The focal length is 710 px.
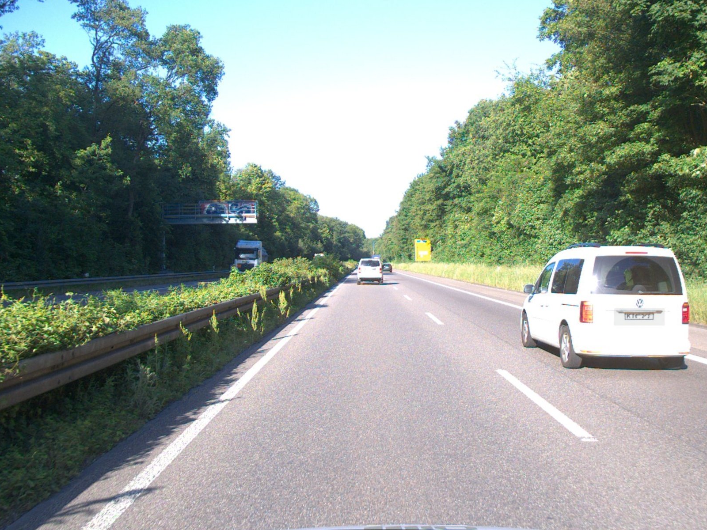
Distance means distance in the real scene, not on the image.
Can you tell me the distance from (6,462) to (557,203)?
3809cm

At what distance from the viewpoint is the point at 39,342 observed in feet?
18.8

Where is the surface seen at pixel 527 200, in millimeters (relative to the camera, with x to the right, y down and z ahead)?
(12130, -4303, 49339)

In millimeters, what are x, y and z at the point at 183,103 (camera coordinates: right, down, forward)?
(-13687, -12409, 58071)

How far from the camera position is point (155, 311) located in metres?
9.79

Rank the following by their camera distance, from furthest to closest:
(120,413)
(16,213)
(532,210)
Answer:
(532,210) → (16,213) → (120,413)

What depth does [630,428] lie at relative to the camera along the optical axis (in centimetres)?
660

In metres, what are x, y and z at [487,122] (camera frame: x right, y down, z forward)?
(13.40, -13.63, 70.87)

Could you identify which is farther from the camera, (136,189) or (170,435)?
(136,189)

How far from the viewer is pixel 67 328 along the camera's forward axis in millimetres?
5908

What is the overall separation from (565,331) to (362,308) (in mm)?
13350

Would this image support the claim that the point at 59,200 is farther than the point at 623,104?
Yes

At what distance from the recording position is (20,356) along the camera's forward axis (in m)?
5.34

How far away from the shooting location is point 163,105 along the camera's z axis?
61736 mm

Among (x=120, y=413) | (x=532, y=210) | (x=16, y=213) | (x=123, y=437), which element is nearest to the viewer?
(x=123, y=437)

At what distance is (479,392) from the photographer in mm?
8473

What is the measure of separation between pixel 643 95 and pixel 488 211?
35155 mm

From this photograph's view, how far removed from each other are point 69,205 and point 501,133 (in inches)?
1608

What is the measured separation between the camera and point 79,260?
4887 cm

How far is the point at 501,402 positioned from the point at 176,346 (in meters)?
4.24

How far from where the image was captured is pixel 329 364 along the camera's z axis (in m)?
10.6

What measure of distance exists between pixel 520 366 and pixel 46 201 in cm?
3671

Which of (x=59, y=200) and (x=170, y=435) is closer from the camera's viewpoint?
(x=170, y=435)
